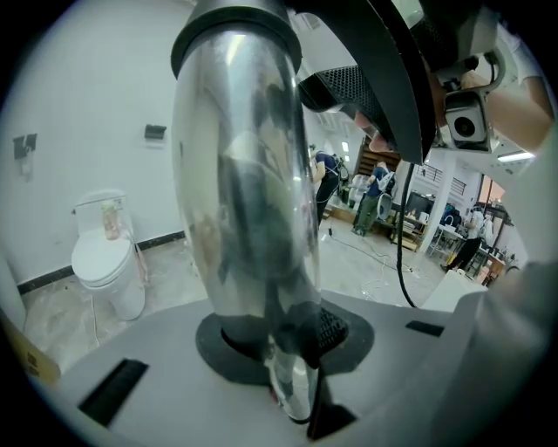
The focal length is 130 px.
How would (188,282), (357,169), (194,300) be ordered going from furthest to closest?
(357,169), (188,282), (194,300)

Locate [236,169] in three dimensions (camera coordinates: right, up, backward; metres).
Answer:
(-0.014, 0.017, -0.040)

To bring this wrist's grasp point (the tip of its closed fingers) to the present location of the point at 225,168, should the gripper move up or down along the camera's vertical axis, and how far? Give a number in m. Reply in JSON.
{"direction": "up", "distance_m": 0.071}

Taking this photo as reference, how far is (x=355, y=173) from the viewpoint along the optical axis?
14.126 ft

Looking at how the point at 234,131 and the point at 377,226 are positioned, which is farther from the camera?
the point at 377,226

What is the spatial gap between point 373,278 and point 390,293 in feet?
0.83

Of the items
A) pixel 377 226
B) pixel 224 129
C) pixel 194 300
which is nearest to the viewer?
pixel 224 129

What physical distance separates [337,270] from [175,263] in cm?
160.0

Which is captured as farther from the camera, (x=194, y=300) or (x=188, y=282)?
(x=188, y=282)

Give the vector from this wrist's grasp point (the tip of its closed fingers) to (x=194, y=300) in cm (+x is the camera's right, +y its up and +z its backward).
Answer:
(-57.8, -47.0, -59.5)

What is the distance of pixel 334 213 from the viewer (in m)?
3.40

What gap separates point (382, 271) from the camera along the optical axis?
142.2 cm

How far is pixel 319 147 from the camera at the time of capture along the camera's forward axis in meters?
3.83

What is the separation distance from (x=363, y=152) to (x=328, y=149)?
4.493ft

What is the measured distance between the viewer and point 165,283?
0.73m

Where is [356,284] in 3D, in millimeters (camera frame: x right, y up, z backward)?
(762, -635, -1163)

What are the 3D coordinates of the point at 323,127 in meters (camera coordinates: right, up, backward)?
(1.292, 2.868, -3.383)

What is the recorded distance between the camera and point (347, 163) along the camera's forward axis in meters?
4.36

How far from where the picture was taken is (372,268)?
147.0 cm

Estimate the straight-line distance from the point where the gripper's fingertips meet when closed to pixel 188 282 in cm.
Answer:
107.1

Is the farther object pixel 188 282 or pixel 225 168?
pixel 188 282

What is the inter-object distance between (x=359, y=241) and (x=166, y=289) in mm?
2746

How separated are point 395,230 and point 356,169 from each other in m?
2.65

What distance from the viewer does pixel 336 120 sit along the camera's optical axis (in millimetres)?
2839

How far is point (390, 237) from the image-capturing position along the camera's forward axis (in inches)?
106.54

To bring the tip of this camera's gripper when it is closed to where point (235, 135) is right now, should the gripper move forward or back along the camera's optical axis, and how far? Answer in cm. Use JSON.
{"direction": "back", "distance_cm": 7.1}

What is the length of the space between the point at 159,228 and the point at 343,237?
8.713ft
